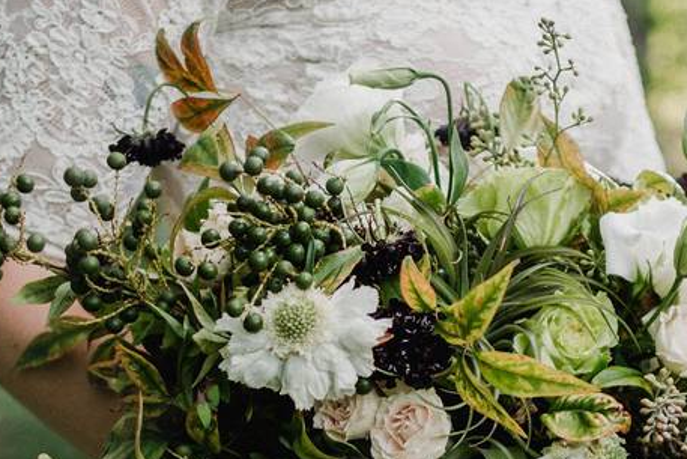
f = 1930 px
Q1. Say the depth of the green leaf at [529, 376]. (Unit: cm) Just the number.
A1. 87.2

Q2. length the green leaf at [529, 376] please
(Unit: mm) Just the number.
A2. 68

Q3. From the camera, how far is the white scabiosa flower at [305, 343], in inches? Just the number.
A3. 34.0

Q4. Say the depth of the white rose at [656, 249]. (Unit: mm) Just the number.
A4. 910

